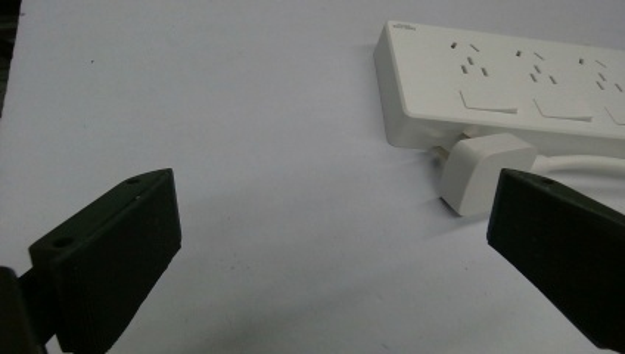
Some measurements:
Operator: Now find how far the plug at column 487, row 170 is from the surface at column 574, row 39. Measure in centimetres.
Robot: 22.7
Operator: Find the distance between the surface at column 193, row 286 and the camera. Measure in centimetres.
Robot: 12.5
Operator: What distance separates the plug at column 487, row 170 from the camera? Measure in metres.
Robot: 0.139
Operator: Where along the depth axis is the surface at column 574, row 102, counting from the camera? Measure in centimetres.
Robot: 18.2
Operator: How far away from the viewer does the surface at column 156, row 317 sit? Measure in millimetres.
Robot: 118
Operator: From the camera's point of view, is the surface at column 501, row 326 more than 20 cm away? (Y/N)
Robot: N
